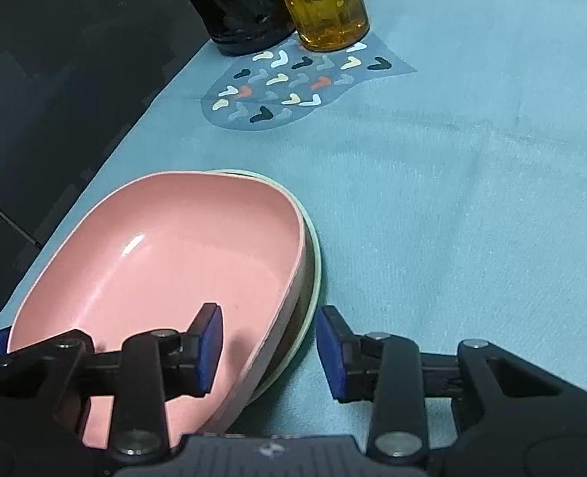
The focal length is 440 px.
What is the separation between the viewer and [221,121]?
296 millimetres

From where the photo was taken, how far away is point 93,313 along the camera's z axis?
0.660 feet

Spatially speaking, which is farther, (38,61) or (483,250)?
(38,61)

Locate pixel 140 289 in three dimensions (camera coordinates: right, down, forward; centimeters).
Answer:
(-7.2, 2.5, 20.2)

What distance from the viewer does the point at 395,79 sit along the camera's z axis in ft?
0.853

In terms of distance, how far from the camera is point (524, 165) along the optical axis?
19.7 cm

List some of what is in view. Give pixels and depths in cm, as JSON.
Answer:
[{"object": "pink square plate", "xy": [157, 253], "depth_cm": 21.1}]

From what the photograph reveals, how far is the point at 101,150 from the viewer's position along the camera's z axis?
0.450m

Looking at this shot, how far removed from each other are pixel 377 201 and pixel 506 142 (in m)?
0.076

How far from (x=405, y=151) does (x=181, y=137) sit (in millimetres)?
161

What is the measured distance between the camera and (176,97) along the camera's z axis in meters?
0.336

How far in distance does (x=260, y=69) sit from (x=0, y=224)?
0.288m

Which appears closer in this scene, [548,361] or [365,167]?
[548,361]

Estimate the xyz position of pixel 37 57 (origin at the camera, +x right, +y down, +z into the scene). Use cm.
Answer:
(-24.6, -17.2, 35.1)

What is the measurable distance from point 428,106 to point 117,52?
35.5 centimetres

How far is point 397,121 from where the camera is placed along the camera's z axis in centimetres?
24.1

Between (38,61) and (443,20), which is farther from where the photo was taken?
(38,61)

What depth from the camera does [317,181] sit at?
0.237 m
